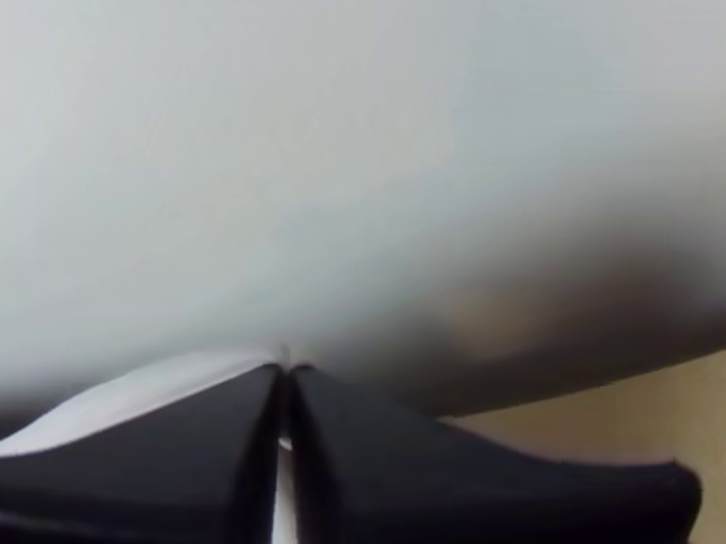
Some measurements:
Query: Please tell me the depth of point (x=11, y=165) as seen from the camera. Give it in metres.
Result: The range from the camera to point (x=11, y=165) is 0.200 metres.
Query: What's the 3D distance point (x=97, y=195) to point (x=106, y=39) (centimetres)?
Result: The estimated distance from point (x=106, y=39) to point (x=97, y=195) is 6.8 centimetres.
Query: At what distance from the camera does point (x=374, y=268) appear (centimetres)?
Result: Point (x=374, y=268) is at a depth of 23.3 centimetres.
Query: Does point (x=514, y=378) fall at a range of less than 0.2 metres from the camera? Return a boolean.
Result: False
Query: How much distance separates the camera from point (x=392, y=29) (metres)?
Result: The estimated depth of point (x=392, y=29) from the camera is 0.167 metres.
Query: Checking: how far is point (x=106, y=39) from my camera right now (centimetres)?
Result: Point (x=106, y=39) is at a depth of 16.6 centimetres.
